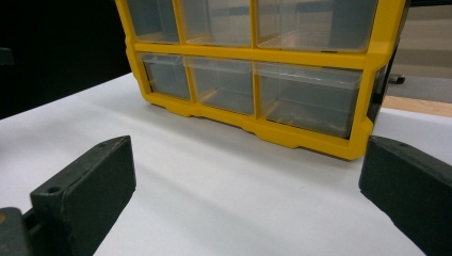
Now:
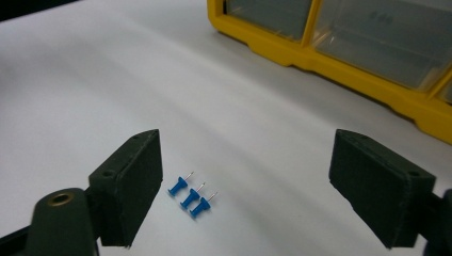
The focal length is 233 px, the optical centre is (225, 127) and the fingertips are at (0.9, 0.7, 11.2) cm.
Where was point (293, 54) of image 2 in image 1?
[189, 108]
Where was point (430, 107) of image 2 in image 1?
[258, 123]
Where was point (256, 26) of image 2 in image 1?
[169, 96]
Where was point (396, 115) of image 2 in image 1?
[247, 133]
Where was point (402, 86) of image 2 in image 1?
[244, 115]
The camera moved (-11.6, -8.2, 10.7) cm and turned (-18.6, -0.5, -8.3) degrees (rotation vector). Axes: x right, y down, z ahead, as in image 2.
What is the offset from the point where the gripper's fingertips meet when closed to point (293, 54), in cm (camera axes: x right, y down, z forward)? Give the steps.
In image 1: (189, 108)
Lens distortion: small
Without the rotation = (189, 108) rotated by (18.6, 0.5, 8.3) degrees = (197, 22)
Shift in x = 197 - 293 = -96 px
Pixels from centre = 197 - 225 = -28 px
Depth = (focal length * move right - pixels from centre * move ahead) / shift = (233 * (-11.6) - (-28) * 10.7) / (-96) = (-2702.8 - (-299.6)) / (-96) = -2403.2 / (-96) = 25.0 cm
Right of the camera = (x - centre x) * depth / focal length = (293 - 225) * 25.0 / 233 = 7.3 cm
Down from the camera = (y - centre y) * depth / focal length = (54 - 127) * 25.0 / 233 = -7.8 cm
From the fingertips = (right, down, depth) - fingertips = (7.3, -7.8, 25.0) - (0.9, 0.7, 11.2) = (6.4, -8.5, 13.8) cm
Between the fingers? no
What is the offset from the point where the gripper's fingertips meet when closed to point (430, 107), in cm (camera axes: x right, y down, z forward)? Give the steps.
In image 1: (258, 123)
Lens distortion: small
Without the rotation = (258, 123) rotated by (18.6, 0.5, 8.3) degrees = (268, 50)
Shift in x = 268 - 430 = -162 px
Pixels from centre = 268 - 225 = 43 px
Depth = (focal length * move right - pixels from centre * move ahead) / shift = (233 * (-11.6) - 43 * 10.7) / (-162) = (-2702.8 - 460.1) / (-162) = -3162.9 / (-162) = 19.5 cm
Right of the camera = (x - centre x) * depth / focal length = (430 - 225) * 19.5 / 233 = 17.2 cm
Down from the camera = (y - centre y) * depth / focal length = (107 - 127) * 19.5 / 233 = -1.7 cm
From the fingertips = (right, down, depth) - fingertips = (17.2, -1.7, 19.5) - (0.9, 0.7, 11.2) = (16.3, -2.4, 8.3) cm
Between the fingers? no
